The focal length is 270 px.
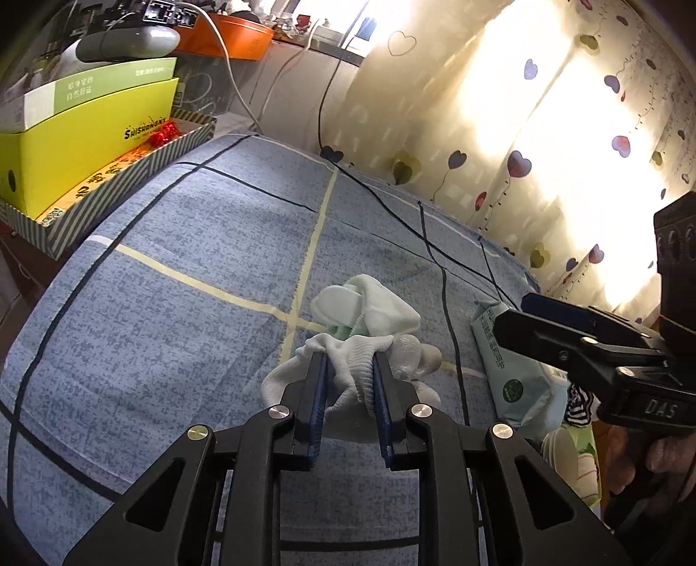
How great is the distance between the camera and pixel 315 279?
23.7cm

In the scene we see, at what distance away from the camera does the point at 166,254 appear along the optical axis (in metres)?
0.173

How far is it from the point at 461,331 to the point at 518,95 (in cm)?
50.3

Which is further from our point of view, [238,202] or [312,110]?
[312,110]

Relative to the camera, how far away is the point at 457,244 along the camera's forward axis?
1.512ft

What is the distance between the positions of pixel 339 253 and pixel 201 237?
0.453ft

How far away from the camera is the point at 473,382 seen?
0.794ft

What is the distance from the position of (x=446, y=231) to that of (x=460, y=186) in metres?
0.123

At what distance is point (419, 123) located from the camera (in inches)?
16.20

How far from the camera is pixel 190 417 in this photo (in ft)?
0.390

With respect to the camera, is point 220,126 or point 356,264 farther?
point 220,126

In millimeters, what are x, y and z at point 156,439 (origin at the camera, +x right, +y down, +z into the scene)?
(-101, 79, 99)

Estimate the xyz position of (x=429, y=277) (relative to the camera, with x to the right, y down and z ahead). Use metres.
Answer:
(0.102, -0.018, 0.319)

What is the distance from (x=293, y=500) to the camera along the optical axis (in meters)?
0.114

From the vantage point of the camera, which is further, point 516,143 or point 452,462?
point 516,143

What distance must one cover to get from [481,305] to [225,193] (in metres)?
0.322

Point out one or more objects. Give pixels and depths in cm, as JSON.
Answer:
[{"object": "bed", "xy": [174, 305], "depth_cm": 15.5}, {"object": "white sock", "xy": [348, 375], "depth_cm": 11.1}, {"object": "pale green sock", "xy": [366, 309], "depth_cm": 17.6}]

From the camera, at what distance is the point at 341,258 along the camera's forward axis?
272 mm
